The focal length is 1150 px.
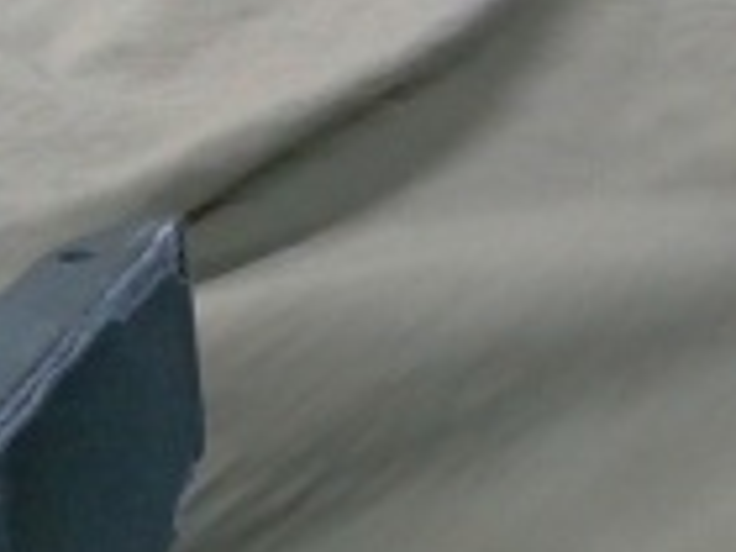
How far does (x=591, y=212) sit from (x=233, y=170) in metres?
0.073

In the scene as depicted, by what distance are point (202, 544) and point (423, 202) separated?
0.263 ft

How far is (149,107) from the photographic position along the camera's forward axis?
0.849 feet

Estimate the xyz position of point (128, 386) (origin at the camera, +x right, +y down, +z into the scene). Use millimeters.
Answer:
(-17, 8, 89)

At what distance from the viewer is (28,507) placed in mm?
74

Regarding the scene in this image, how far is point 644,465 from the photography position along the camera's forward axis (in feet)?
0.659

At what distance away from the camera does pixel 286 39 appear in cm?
26.6

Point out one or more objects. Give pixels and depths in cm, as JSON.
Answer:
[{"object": "shorts", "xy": [512, 97], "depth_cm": 24.6}]

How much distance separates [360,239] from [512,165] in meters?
0.037

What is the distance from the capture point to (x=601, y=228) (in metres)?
0.230

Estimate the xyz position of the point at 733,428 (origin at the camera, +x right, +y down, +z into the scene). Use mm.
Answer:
(67, 28, 203)

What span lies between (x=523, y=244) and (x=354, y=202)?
35mm

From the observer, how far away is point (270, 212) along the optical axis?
0.232 m

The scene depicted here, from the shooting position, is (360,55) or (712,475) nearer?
(712,475)

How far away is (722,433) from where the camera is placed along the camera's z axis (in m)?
0.203

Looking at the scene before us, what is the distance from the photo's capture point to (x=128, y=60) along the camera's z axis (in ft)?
0.884
